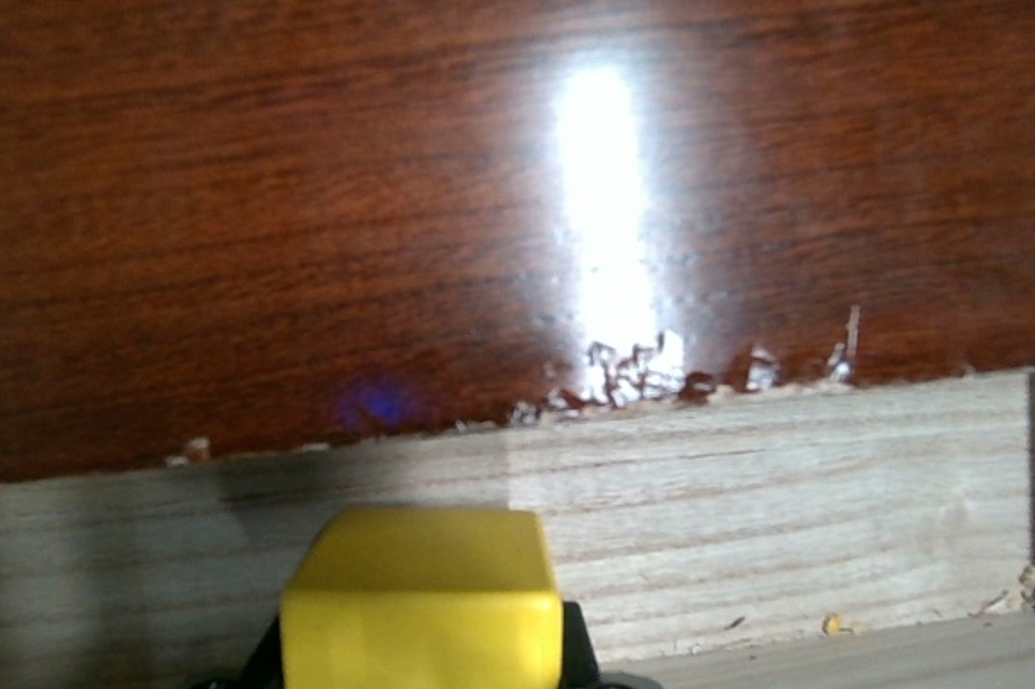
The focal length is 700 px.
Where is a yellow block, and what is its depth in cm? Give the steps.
Pixel: (419, 618)
Endpoints: (285, 661), (559, 661)
Size in pixels = 559 - 285 = 274 px
Physical size ≈ 4.7 cm
Distance = focal length × physical size / size in pixels = 700 × 4.7 / 274 = 12.0 cm
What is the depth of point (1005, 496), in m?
0.20
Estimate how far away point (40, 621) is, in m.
0.17
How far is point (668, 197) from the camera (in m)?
0.09
